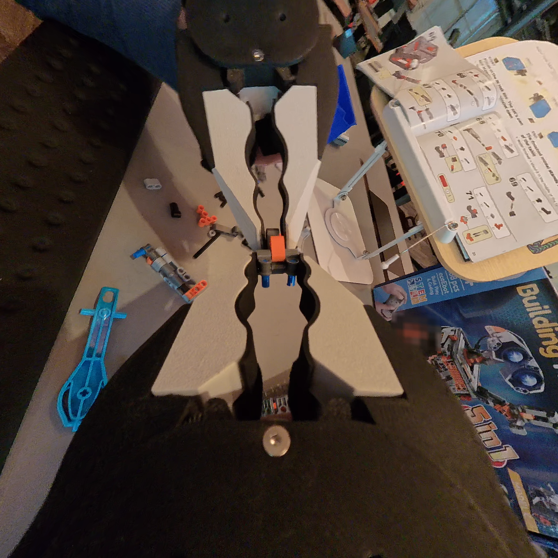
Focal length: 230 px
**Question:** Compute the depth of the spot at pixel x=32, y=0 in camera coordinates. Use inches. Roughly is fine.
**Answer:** Maybe 8in.

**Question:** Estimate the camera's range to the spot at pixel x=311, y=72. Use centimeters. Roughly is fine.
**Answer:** The spot at pixel x=311, y=72 sits about 14cm away.

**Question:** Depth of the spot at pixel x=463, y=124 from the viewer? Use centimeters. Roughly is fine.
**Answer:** Depth: 32cm.

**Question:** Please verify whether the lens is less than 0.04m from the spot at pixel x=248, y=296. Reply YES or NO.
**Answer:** NO.

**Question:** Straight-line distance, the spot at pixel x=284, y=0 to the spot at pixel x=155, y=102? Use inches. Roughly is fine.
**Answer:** Close to 9in.

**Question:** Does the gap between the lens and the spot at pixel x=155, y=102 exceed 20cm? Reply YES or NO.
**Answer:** YES.

